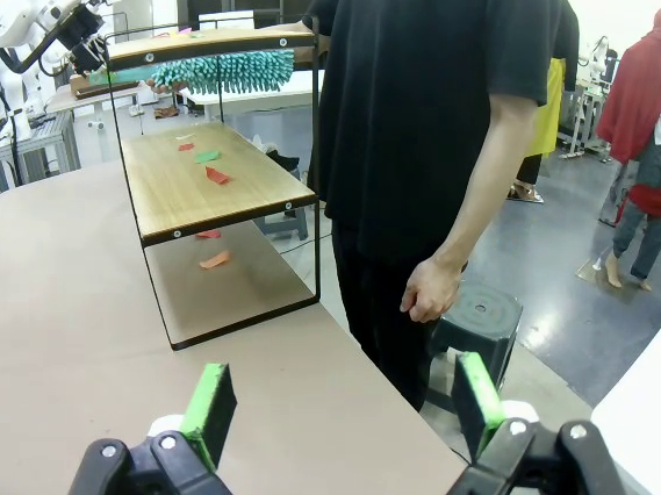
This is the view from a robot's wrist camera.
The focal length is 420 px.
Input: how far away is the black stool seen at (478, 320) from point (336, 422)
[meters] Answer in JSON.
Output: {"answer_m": 0.90}
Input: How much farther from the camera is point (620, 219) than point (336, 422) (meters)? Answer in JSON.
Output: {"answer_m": 1.44}
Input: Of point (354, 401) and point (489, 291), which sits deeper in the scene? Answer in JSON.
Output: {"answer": "point (489, 291)"}
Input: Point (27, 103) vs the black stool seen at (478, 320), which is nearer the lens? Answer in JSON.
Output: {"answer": "black stool seen at (478, 320)"}
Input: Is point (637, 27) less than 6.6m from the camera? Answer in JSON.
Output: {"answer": true}
